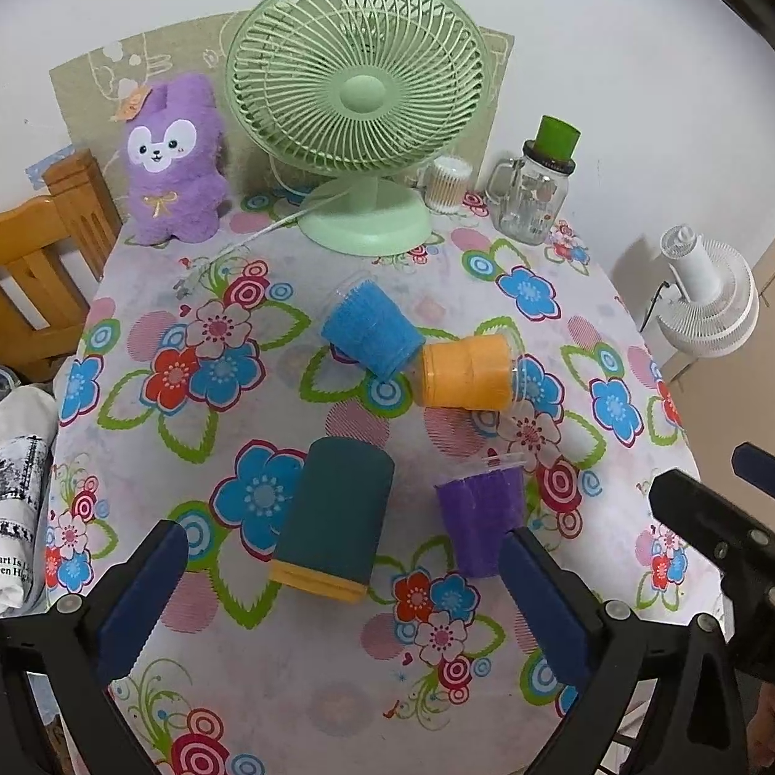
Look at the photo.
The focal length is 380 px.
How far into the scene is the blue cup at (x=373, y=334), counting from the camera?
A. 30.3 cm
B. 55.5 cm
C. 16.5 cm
A. 30.3 cm
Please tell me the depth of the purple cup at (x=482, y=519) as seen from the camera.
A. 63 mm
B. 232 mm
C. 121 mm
B. 232 mm
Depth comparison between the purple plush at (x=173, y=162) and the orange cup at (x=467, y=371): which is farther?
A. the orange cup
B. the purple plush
B. the purple plush
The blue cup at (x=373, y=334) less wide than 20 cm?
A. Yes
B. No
A. Yes
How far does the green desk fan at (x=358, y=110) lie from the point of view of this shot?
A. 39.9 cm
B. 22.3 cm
B. 22.3 cm
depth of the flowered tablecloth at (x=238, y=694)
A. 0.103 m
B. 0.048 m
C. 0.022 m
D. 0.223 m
D. 0.223 m
